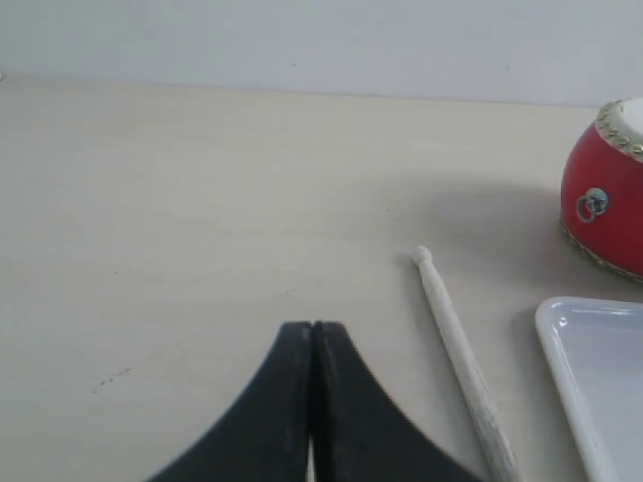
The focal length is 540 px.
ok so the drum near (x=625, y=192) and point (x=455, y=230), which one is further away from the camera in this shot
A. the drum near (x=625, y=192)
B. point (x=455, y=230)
B
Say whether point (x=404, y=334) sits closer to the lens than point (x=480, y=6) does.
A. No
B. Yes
B
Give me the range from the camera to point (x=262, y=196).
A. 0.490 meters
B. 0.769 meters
A
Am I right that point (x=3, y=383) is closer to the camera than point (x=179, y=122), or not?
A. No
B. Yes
B
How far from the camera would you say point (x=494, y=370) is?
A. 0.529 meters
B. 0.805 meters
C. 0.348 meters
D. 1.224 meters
C
